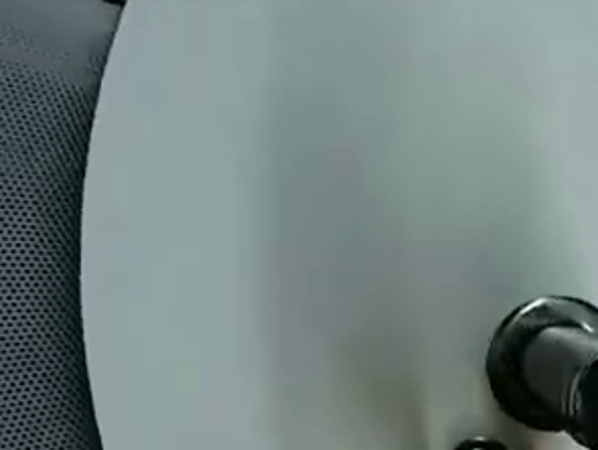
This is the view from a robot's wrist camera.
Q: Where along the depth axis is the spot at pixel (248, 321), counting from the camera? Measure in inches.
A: 5.5
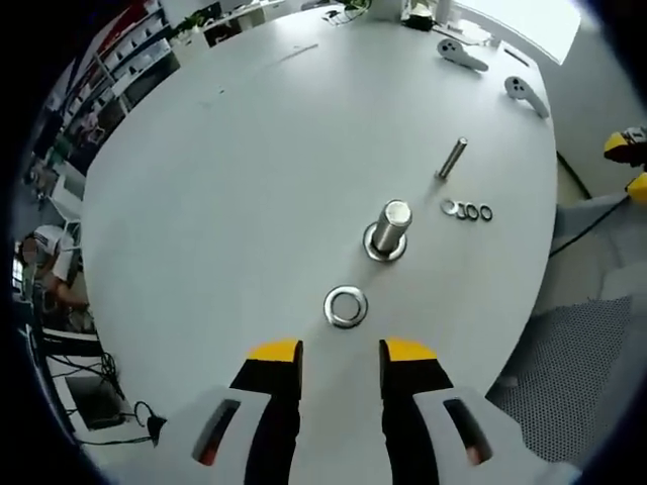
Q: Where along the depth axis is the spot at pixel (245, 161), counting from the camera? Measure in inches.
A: 8.9
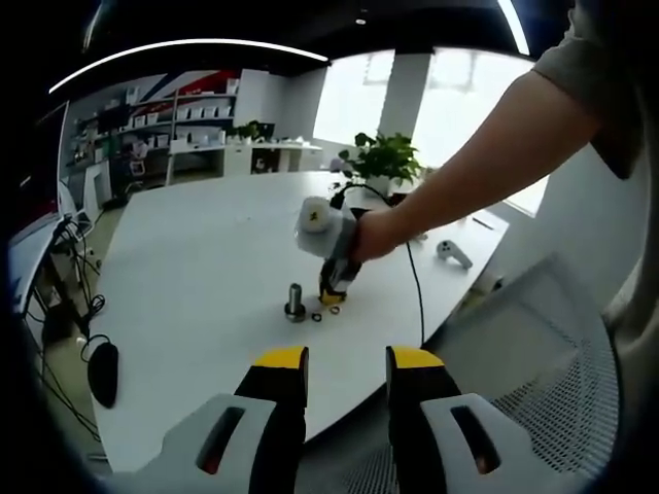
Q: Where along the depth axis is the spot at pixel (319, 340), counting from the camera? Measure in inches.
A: 12.9
